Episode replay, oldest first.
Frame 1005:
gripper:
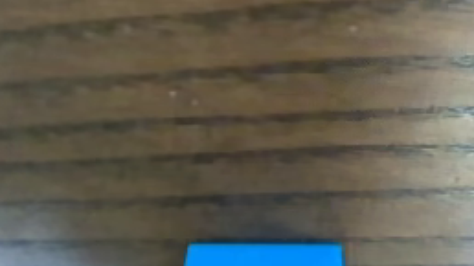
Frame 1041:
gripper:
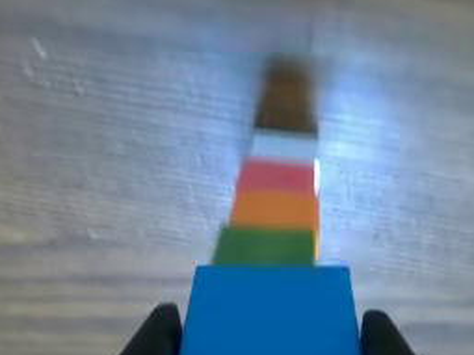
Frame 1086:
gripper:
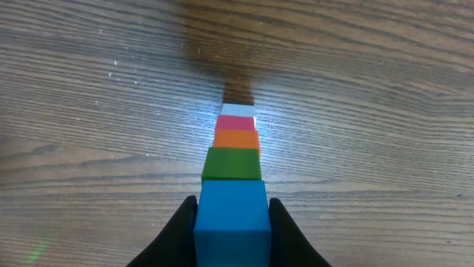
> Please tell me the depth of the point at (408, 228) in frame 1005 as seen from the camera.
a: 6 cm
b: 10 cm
b
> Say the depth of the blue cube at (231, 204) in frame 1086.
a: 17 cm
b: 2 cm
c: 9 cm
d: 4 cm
c
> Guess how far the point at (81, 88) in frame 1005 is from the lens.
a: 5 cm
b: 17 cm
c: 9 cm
c
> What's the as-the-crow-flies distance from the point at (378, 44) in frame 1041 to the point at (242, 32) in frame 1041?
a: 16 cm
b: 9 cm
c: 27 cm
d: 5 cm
d
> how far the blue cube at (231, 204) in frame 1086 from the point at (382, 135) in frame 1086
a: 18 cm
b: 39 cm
a
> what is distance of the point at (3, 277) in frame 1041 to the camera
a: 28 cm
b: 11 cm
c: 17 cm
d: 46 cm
a
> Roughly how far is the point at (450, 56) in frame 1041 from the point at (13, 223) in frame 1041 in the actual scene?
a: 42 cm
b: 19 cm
b
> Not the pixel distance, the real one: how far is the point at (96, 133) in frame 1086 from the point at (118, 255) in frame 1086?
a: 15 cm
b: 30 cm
a
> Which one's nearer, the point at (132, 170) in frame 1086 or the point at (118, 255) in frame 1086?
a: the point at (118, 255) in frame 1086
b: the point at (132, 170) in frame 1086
b
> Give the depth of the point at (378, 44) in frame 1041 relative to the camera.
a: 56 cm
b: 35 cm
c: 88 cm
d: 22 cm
d
